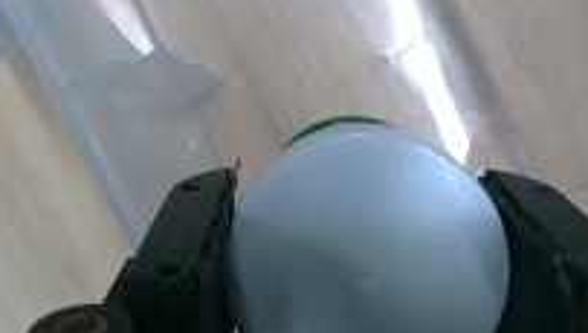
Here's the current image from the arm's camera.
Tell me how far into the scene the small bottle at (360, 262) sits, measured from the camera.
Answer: I'd estimate 8.4 cm.
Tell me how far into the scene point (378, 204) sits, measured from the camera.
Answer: I'd estimate 8.5 cm.
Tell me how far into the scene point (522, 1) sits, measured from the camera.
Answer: I'd estimate 22.2 cm.
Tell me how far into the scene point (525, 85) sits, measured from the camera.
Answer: I'd estimate 22.4 cm.
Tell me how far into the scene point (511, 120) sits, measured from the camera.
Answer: I'd estimate 22.5 cm.
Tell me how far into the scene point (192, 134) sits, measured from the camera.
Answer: I'd estimate 23.0 cm.
